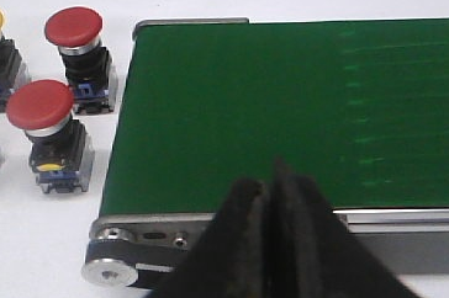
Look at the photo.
Question: How far is the red button @ (73, 27) from where the picture was taken?
Answer: 40.8 cm

Question: Determine whether the red button @ (73, 27) is narrower than 2.6 cm.
Answer: No

